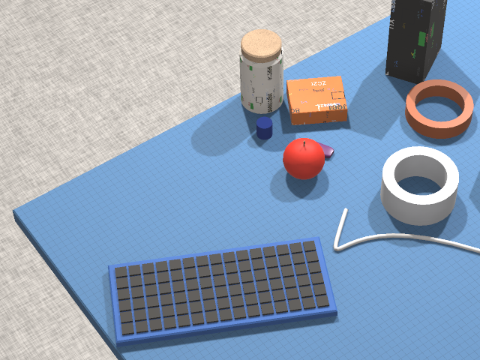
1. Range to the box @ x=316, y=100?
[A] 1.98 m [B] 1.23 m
A
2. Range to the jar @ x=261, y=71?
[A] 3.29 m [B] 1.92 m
B
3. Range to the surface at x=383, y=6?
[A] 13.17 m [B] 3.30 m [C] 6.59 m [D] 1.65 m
B
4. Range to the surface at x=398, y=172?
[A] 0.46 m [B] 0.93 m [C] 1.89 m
C
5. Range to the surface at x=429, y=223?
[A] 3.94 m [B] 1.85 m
B
